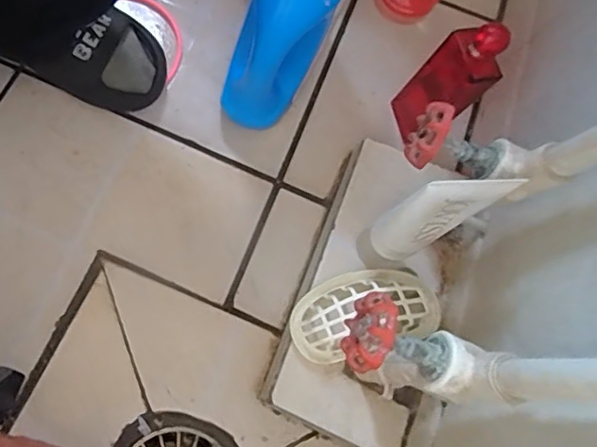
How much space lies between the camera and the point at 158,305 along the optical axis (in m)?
0.51

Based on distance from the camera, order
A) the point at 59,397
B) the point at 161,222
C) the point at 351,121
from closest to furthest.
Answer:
the point at 59,397 < the point at 161,222 < the point at 351,121

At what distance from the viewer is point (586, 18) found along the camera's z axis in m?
0.51

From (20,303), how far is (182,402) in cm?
17.1

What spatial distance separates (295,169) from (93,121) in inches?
8.57

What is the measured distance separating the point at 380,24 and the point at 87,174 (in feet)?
1.28

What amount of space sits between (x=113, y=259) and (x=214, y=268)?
0.10 metres

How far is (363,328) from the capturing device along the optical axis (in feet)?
1.17

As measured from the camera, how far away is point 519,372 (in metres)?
0.33

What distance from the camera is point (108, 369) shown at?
481 millimetres

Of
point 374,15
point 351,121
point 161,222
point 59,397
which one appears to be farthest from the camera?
point 374,15

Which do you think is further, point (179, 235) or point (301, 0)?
point (179, 235)

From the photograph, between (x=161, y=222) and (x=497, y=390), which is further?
(x=161, y=222)

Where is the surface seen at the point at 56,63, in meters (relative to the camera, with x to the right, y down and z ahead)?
(-0.234, -0.155, 0.479)

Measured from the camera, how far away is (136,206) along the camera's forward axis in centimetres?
51.6

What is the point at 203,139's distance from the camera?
55.8 cm

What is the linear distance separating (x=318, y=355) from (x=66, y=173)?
29.1cm

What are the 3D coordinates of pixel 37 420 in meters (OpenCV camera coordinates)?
(-0.224, 0.169, 0.451)

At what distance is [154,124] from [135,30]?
0.340ft

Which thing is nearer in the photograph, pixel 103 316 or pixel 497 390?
pixel 497 390

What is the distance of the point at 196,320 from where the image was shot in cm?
51.2

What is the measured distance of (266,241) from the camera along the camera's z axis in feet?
1.79

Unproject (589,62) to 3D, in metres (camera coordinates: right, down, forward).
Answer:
(0.223, -0.131, 0.476)
